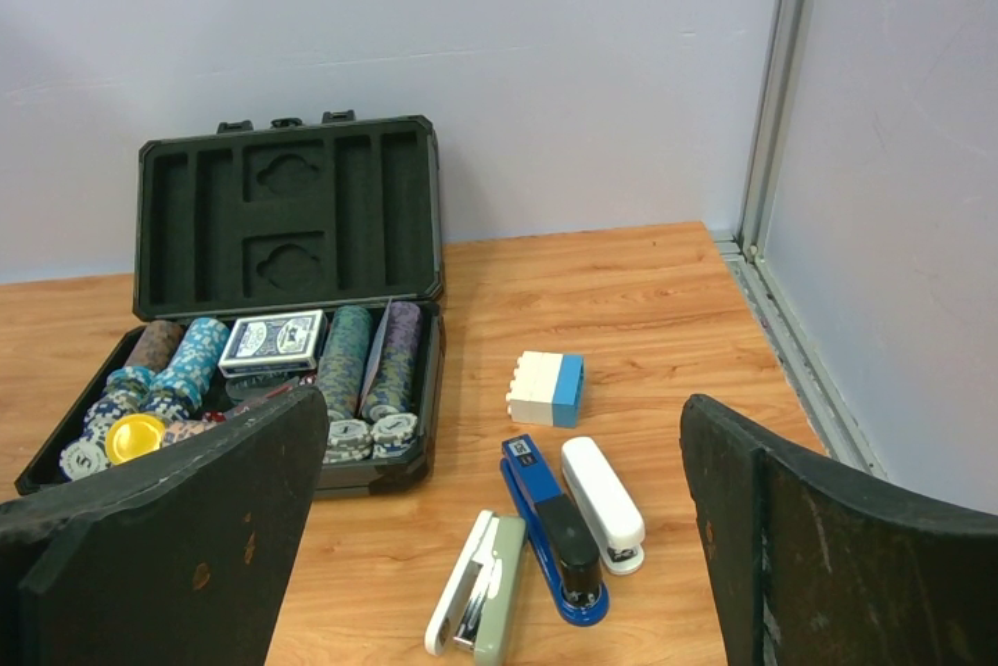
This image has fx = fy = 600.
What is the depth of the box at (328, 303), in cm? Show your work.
Physical size ≈ 32.7 cm
Edge pixels: (133, 308), (438, 301)
Size in pixels = √((438 - 133)² + (308 - 301)²) = 305 px
Depth = focal length × physical size / size in pixels = 600 × 32.7 / 305 = 64.3 cm
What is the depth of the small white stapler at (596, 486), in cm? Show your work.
Physical size ≈ 10.7 cm
Edge pixels: (574, 438), (637, 570)
Size in pixels = √((637 - 574)² + (570 - 438)²) = 146 px
Depth = focal length × physical size / size in pixels = 600 × 10.7 / 146 = 44.0 cm
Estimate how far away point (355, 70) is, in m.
0.664
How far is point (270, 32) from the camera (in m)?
0.637
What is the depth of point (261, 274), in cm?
65.0
